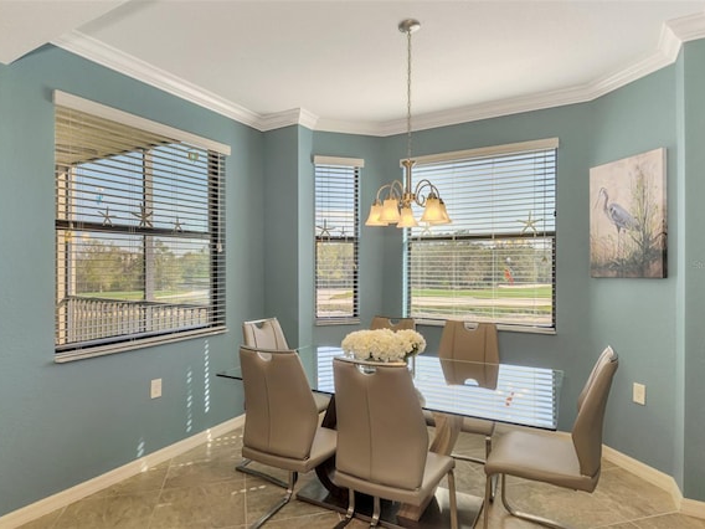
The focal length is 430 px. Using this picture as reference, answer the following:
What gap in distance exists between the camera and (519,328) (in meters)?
3.45

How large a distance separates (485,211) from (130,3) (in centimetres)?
279

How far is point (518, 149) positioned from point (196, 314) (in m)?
2.79

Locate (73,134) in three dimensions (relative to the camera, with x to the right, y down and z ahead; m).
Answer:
(-1.61, -0.75, 2.46)

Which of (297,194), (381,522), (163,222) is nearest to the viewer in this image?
(381,522)

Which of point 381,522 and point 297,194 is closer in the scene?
point 381,522

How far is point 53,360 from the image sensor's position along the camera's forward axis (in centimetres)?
233

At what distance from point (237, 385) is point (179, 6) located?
8.99ft

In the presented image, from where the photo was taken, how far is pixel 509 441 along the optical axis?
2.22 metres

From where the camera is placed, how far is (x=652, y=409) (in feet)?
9.04

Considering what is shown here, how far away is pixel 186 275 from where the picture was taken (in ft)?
10.5

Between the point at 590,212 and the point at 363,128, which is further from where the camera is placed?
the point at 363,128

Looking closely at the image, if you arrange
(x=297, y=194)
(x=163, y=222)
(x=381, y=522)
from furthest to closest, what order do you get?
(x=297, y=194)
(x=163, y=222)
(x=381, y=522)

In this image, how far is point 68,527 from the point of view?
85.6 inches

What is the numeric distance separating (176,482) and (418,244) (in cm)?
260

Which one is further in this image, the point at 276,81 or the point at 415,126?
the point at 415,126

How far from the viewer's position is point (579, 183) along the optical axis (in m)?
3.25

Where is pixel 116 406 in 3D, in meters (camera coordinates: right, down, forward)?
(-1.46, 0.88, 2.64)

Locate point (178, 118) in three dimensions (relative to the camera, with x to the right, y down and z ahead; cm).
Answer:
(-126, -105, 309)

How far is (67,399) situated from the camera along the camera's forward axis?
2.39m

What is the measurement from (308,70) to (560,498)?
9.90 ft

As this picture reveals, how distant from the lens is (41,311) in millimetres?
2289

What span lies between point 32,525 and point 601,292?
3.70 meters
